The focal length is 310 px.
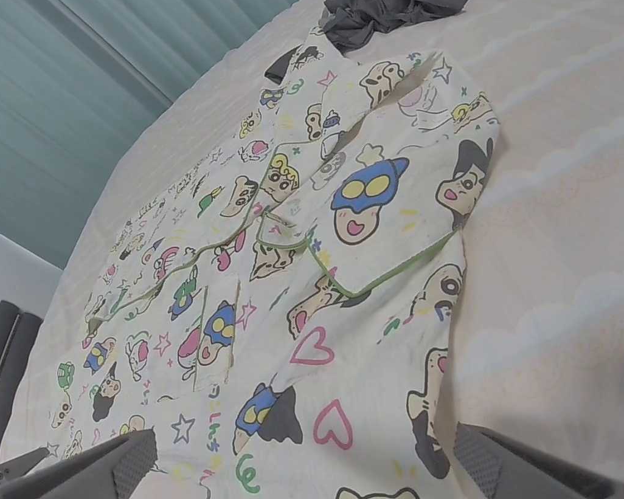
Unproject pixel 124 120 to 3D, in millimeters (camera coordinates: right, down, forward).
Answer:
(-1004, -719, 1490)

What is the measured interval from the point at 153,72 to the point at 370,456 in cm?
178.1

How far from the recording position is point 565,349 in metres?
0.106

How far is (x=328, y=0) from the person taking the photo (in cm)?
50.6

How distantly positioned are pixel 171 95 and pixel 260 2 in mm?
636

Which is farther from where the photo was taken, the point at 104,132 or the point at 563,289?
the point at 104,132

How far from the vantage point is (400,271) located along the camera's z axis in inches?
6.35

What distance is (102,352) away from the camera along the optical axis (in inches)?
12.93

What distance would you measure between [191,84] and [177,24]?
309mm

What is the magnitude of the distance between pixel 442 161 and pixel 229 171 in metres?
0.270

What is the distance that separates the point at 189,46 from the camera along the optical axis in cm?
132.0

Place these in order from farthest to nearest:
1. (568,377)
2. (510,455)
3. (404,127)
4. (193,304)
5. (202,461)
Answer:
1. (193,304)
2. (404,127)
3. (202,461)
4. (568,377)
5. (510,455)

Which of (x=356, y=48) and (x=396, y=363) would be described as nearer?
(x=396, y=363)

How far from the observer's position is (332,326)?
0.164 meters

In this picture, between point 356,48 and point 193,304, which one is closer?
point 193,304

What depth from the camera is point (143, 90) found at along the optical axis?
4.624 feet

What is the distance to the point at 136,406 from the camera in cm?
24.0

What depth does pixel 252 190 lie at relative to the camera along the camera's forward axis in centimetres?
32.7

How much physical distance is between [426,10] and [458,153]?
30.8 centimetres

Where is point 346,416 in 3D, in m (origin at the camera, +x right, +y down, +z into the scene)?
(0.017, 0.079, 0.138)

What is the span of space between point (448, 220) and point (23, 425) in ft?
2.679

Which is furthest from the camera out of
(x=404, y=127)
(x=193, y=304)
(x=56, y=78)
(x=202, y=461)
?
(x=56, y=78)

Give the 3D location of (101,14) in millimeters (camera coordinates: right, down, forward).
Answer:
(-963, -1128, 1100)
